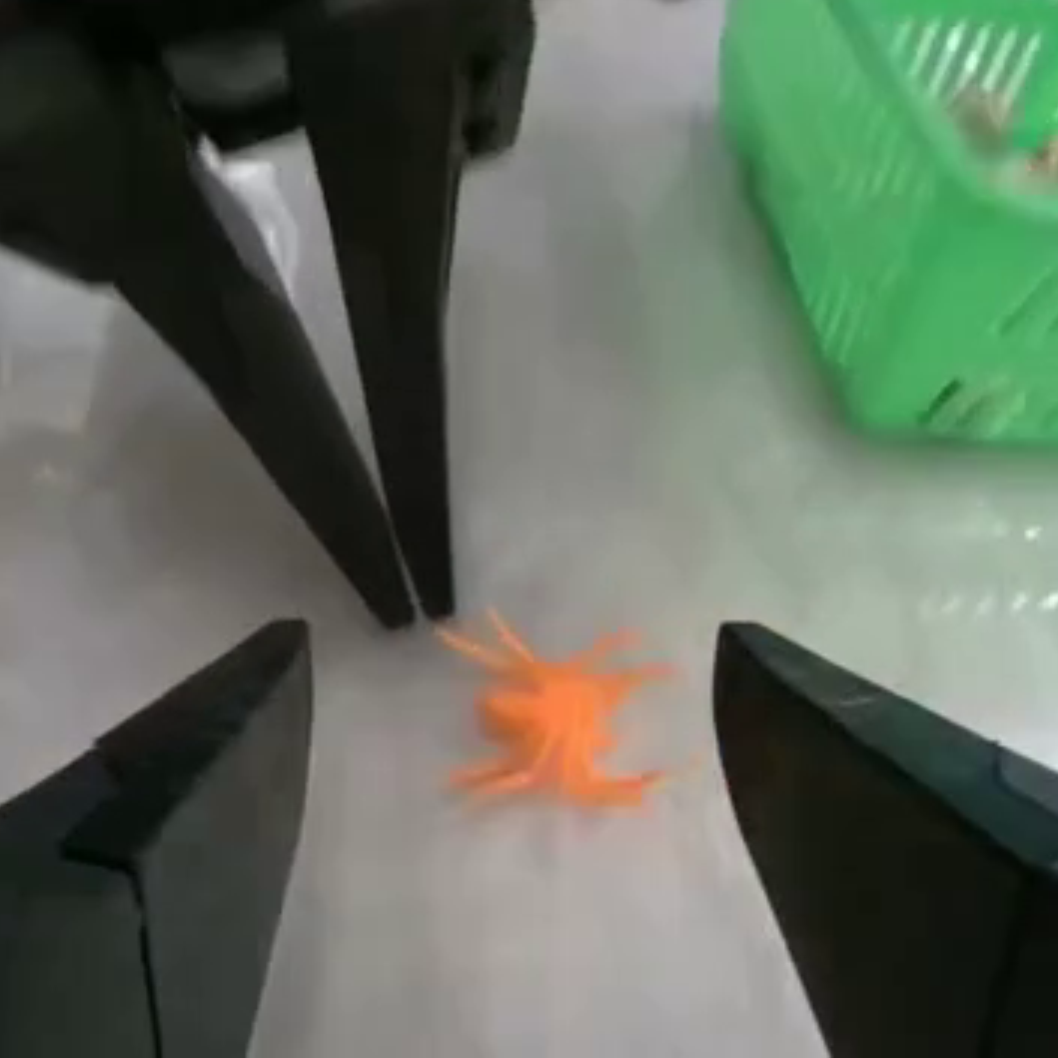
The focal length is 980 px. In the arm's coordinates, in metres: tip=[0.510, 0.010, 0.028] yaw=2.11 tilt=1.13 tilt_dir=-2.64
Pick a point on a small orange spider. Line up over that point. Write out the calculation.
Small orange spider: at (546, 717)
Where the gripper would land: (509, 790)
Gap right in the picture ≈ 0.005 m
Gap up in the picture ≈ 0.011 m
Picture right, in the arm's axes = (cos(yaw), sin(yaw)) = (cos(2.11), sin(2.11)) = (-0.513, 0.858)
Picture up, in the arm's axes = (-sin(yaw), cos(yaw)) = (-0.858, -0.513)
Move = gap right * picture right + gap up * picture up = 0.005 * (-0.513, 0.858) + 0.011 * (-0.858, -0.513) = (-0.012, -0.001) m
New position = tip + move = (0.510, 0.010) + (-0.012, -0.001) = (0.498, 0.009) m
Length of the move = sqrt((-0.012)^2 + (-0.001)^2) = 0.012 m
Lined up before the move (within 0.02 m)? 0.012 < 0.02, so yes
